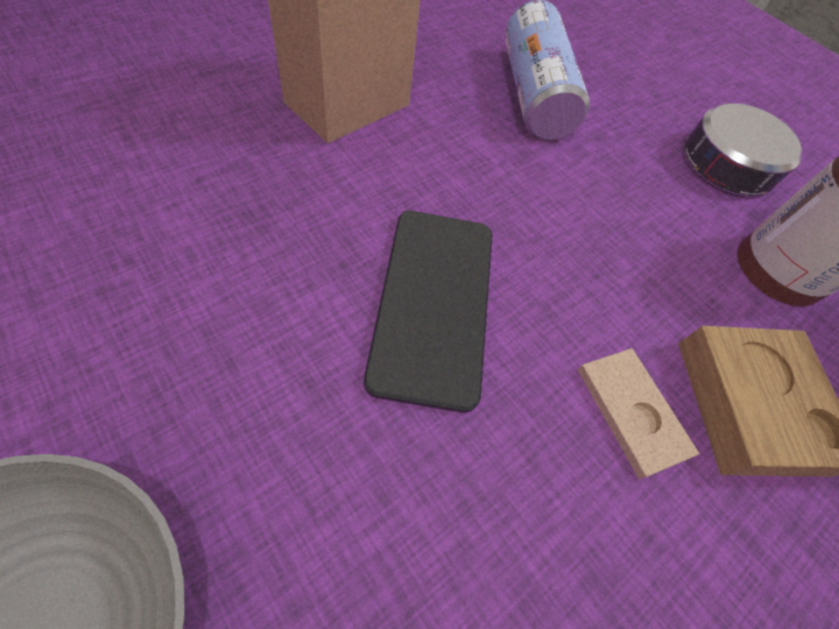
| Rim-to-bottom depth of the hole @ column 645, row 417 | 0.006 m |
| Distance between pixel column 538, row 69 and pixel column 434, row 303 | 0.229 m |
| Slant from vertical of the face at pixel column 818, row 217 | 0° |
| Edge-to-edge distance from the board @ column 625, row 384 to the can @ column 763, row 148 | 0.200 m |
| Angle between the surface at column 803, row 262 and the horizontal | 90° |
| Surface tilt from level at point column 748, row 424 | 0° |
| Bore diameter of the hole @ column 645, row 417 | 0.019 m |
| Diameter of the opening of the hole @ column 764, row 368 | 0.036 m |
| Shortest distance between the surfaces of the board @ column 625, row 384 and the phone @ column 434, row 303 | 0.062 m |
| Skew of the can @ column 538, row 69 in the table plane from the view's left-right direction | 88° |
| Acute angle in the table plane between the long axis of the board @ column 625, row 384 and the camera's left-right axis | 70° |
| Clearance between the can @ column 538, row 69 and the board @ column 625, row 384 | 0.203 m |
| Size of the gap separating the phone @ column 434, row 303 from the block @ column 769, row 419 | 0.134 m |
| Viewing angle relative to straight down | 31° |
